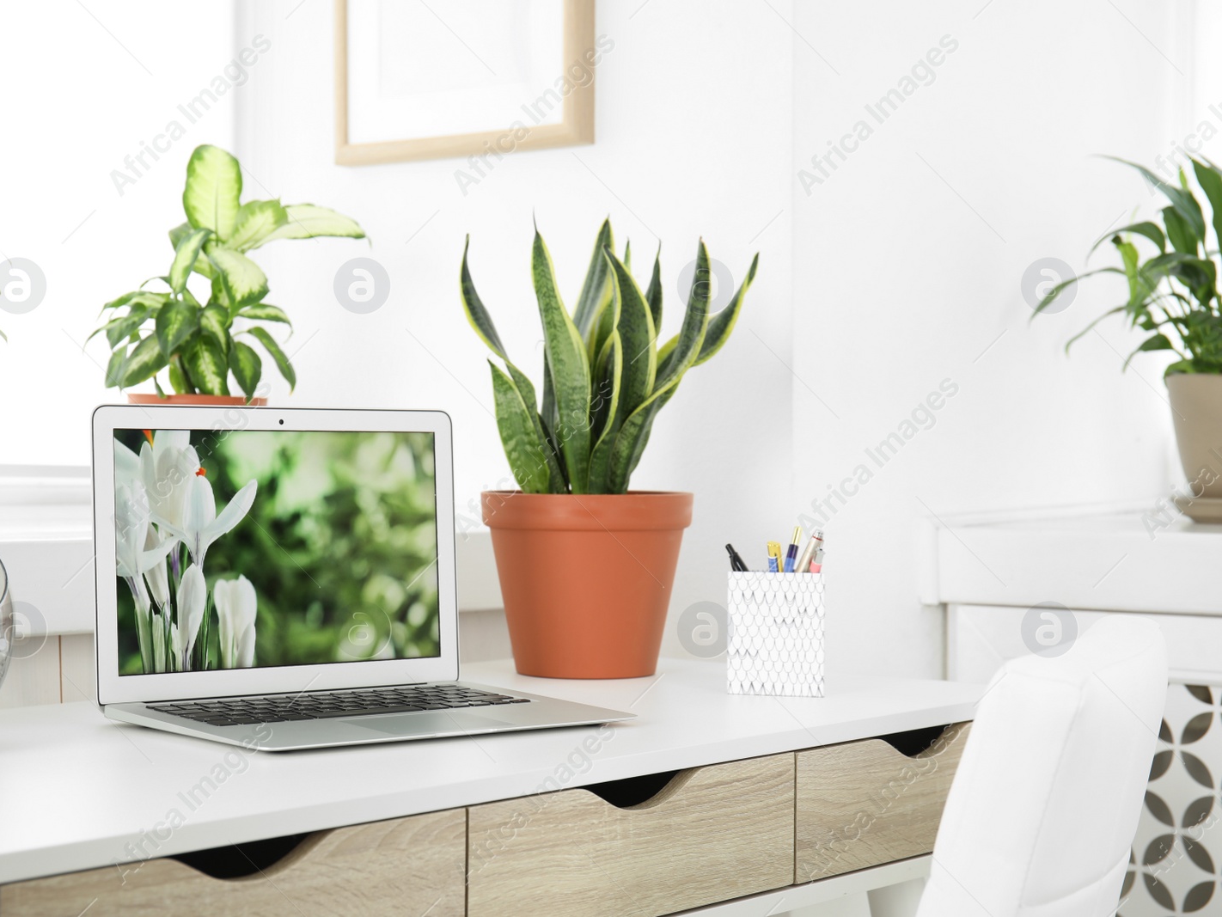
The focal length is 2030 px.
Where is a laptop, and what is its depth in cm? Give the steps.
Position in the image: (286, 577)
Edge pixels: (96, 491), (628, 718)
Size in pixels = sqrt((628 - 96)^2 + (718 - 491)^2) = 578 px
Actual size: about 46.5 cm
Distance = focal length * actual size / size in pixels = 2030 * 46.5 / 578 = 163.3 cm
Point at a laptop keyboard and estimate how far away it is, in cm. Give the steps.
Position in the image: (332, 704)
Edge pixels: (149, 707), (528, 699)
Size in pixels = sqrt((528 - 149)^2 + (707 - 699)^2) = 379 px
Actual size: about 29.6 cm
Distance = focal length * actual size / size in pixels = 2030 * 29.6 / 379 = 158.5 cm
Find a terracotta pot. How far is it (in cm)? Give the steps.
Position in the image: (587, 577)
Edge pixels: (576, 675), (598, 494)
Size in pixels = sqrt((598 - 576)^2 + (675 - 494)^2) = 182 px
Actual size: about 16.4 cm
Distance = focal length * actual size / size in pixels = 2030 * 16.4 / 182 = 182.9 cm
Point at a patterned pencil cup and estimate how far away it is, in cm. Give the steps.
Position in the image: (777, 634)
Edge pixels: (775, 696), (777, 573)
Size in pixels = sqrt((777 - 775)^2 + (696 - 573)^2) = 123 px
Actual size: about 10.5 cm
Distance = focal length * actual size / size in pixels = 2030 * 10.5 / 123 = 173.3 cm
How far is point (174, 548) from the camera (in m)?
1.602
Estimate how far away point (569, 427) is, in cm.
183.3
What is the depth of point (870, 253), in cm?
197.5
